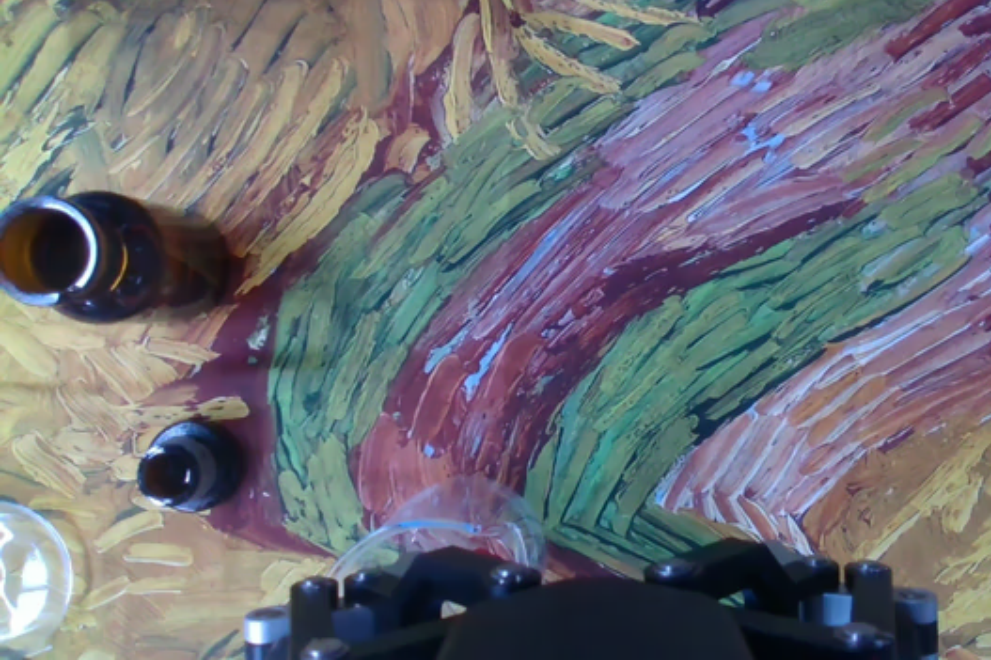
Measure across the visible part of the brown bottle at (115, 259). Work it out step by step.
Actual size: about 5.1 cm
Edge pixels: (115, 194), (115, 320)
Size in the image = 320 - 194 = 126 px
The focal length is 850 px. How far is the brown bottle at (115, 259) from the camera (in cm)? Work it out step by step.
Depth = focal length * actual size / size in the image = 850 * 5.1 / 126 = 34.4 cm
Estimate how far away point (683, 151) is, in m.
0.423
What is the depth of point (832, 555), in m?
0.424
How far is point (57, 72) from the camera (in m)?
0.416
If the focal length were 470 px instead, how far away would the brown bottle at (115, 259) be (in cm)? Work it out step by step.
Depth = focal length * actual size / size in the image = 470 * 5.1 / 126 = 19.0 cm
